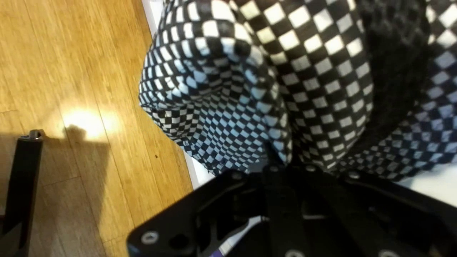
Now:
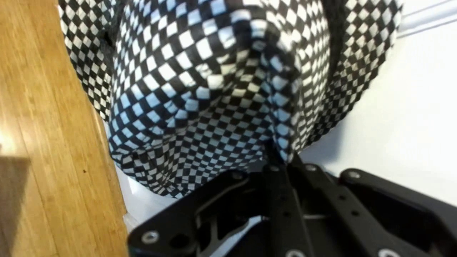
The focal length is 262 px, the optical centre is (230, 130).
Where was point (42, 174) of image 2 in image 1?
[120, 158]
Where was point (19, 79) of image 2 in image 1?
[97, 69]
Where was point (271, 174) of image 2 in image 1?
on the gripper
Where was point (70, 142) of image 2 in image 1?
[143, 128]
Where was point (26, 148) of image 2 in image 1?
[107, 134]
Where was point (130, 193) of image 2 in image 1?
[196, 178]
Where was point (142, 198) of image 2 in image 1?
hidden
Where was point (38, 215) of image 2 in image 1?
[118, 196]
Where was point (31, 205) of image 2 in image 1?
[112, 186]
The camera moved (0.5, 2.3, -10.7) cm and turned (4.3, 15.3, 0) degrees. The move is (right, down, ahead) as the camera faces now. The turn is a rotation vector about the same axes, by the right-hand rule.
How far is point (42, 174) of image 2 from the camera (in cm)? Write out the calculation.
Same point in image 1: (120, 158)
Lens distortion: small
With the camera's turn undone = (120, 158) rotated by (-4.3, -15.3, 0) degrees = (23, 185)
Shift in x = 23 − 42 = -19 px
Pixels from centre = 23 − 230 = -207 px
Depth = (focal length × move right − pixels from centre × move ahead) / shift = (262 × 0.5 − (-207) × (-10.7)) / (-19) = (131 − 2214.9) / (-19) = -2083.9 / (-19) = 109.7 cm
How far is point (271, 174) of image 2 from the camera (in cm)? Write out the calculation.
Same point in image 1: it moves with the camera, so can't triangulate
Depth by eye ≈ 12.3 cm
